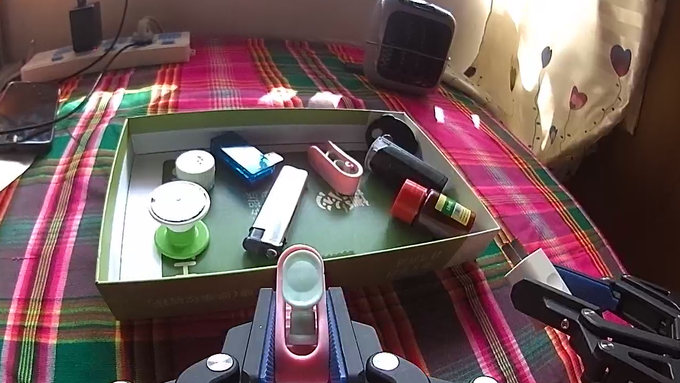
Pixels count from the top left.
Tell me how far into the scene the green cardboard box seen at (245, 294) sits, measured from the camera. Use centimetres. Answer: 15.6cm.
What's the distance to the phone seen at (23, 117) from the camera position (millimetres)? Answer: 232mm.
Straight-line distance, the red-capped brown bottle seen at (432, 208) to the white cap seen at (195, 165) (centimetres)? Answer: 16.0cm.
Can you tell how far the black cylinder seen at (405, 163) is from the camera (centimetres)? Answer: 24.3cm.
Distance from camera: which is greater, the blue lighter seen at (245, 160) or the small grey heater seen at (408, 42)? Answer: The small grey heater.
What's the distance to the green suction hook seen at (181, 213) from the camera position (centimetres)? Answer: 16.3cm.
